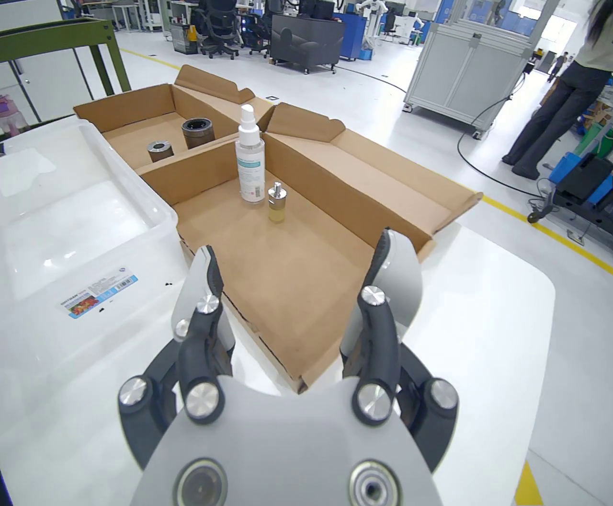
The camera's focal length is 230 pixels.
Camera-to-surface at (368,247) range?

34cm.

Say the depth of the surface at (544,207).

135cm.

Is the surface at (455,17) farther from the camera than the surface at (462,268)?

Yes.

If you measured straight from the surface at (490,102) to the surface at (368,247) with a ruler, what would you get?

276cm.

